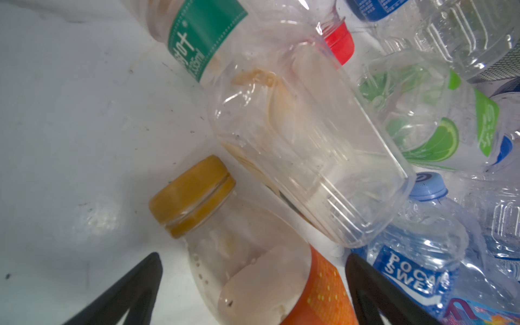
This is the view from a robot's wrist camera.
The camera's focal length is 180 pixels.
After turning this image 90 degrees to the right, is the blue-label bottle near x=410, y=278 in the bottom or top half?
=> bottom
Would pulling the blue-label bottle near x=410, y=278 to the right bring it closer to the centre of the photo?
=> no
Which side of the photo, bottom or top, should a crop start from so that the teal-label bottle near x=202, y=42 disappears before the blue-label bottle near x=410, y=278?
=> top
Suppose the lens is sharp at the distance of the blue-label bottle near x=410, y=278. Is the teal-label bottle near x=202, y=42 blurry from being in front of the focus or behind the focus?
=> in front of the focus
